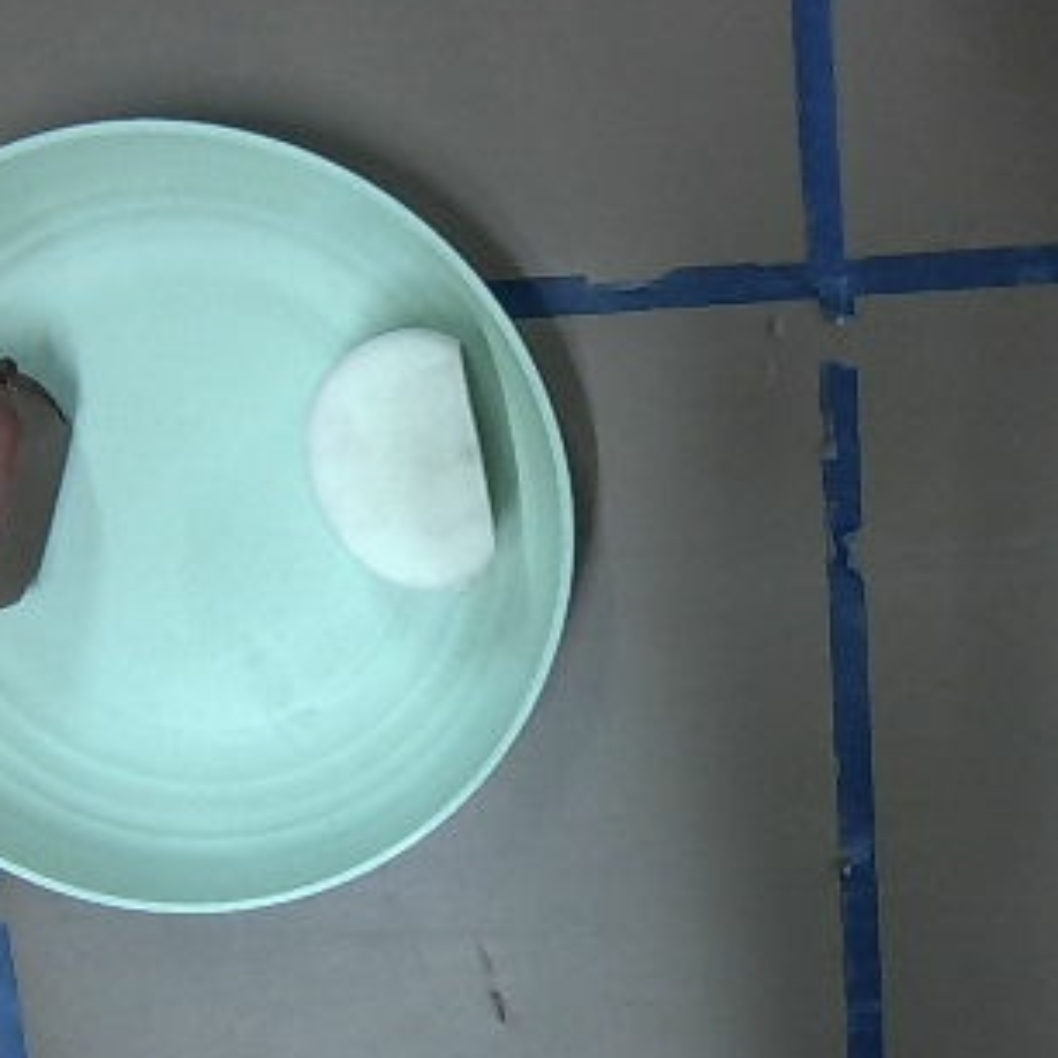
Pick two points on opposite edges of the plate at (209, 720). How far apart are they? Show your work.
Real size ~ 20.0 cm
Edge pixels: (171, 122), (171, 911)
Size in the image = 911 - 122 = 789 px
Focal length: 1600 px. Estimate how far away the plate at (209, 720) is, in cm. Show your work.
Depth = focal length * real size / size in the image = 1600 * 20.0 / 789 = 40.6 cm
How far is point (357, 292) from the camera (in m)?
0.409
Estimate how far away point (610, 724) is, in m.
0.439
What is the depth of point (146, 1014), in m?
0.453
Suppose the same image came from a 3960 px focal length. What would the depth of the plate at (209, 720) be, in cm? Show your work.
Depth = focal length * real size / size in the image = 3960 * 20.0 / 789 = 100.4 cm
